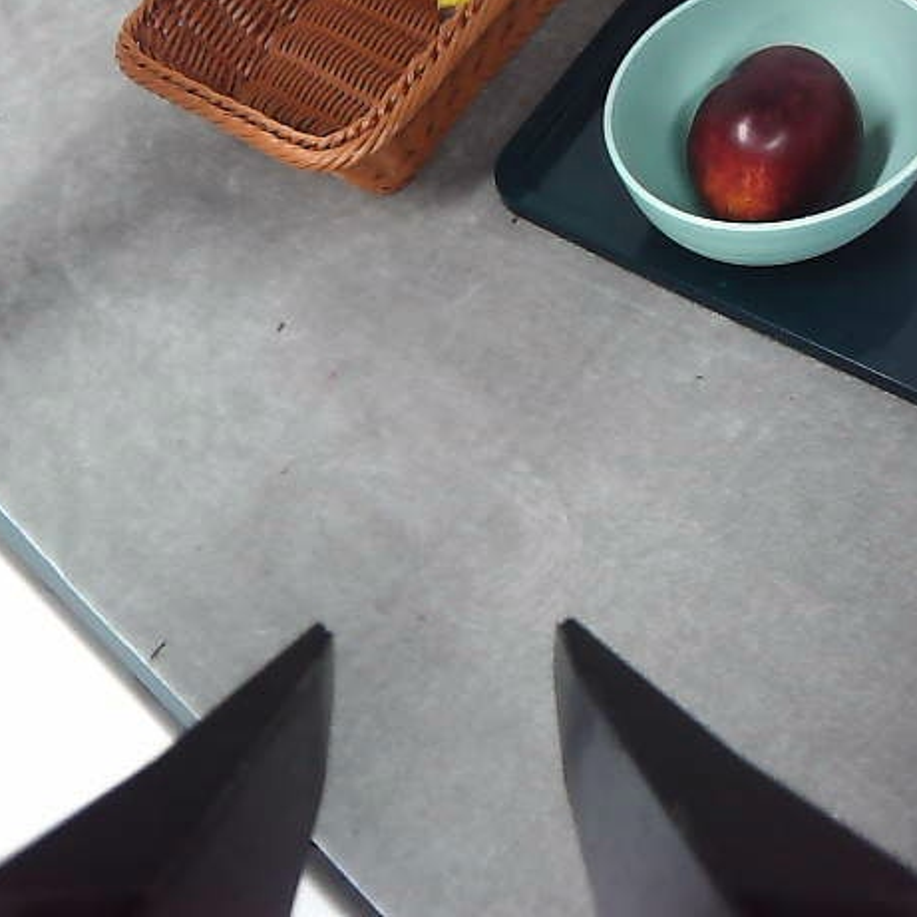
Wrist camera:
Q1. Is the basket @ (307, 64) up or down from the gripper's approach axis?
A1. up

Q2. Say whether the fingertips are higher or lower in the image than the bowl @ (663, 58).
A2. lower

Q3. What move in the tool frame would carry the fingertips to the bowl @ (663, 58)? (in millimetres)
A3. right: 91 millimetres, up: 83 millimetres and forward: 295 millimetres

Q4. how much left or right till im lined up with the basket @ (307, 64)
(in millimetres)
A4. left: 72 millimetres

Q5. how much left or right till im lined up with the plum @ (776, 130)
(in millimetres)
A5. right: 120 millimetres

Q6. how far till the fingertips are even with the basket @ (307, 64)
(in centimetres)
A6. ~42.8 centimetres

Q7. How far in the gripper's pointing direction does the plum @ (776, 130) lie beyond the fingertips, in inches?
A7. ~9.2 inches

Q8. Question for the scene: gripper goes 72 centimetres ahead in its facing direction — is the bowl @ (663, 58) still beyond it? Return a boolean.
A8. false

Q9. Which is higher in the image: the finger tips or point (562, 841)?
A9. the finger tips

